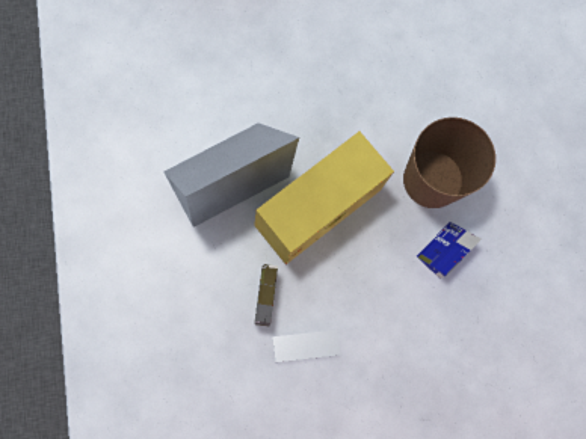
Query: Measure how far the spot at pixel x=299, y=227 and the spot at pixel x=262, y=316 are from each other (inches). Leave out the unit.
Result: 4
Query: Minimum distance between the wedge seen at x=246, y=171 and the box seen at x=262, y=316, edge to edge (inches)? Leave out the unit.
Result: 3
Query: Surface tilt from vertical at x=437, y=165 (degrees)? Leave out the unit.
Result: 90
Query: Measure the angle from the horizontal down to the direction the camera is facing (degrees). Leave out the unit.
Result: 78
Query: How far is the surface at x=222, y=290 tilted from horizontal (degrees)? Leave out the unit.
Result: 0
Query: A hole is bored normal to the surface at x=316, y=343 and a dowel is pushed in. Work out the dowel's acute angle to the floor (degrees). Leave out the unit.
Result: 90
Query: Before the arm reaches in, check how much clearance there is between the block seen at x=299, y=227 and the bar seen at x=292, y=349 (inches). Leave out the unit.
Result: 3
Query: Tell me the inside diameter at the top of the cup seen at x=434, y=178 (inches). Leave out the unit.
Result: 3
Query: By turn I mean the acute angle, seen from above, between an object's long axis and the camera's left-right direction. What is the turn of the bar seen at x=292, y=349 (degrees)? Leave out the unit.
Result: 7
